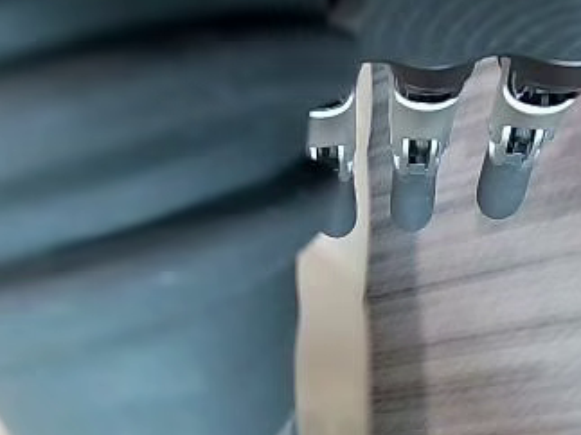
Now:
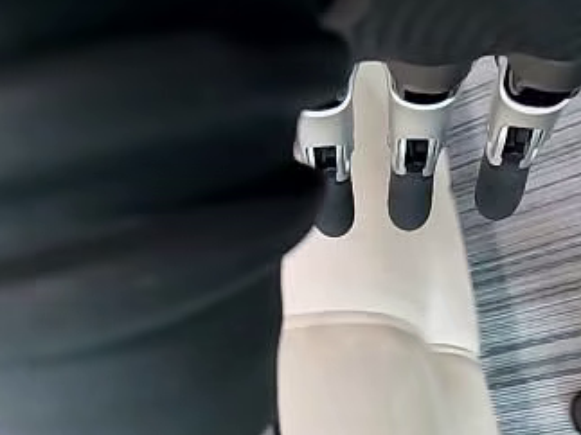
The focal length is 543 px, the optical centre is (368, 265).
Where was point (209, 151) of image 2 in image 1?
on the gripper
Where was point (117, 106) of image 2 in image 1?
on the gripper
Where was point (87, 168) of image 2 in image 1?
on the gripper
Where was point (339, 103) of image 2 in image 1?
on the gripper
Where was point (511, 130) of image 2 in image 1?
on the gripper
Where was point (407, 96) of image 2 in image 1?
on the gripper
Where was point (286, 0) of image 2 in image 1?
on the gripper
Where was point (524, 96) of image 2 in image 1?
on the gripper
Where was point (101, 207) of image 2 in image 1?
on the gripper
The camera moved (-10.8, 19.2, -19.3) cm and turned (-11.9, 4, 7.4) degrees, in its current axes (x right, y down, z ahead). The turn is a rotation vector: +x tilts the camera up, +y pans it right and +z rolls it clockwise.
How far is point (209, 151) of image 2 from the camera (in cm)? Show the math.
Same point in image 1: it moves with the camera, so can't triangulate
Estimated depth ≈ 5.8 cm
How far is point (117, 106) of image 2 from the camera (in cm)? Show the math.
Same point in image 1: it moves with the camera, so can't triangulate
Estimated depth ≈ 5.1 cm
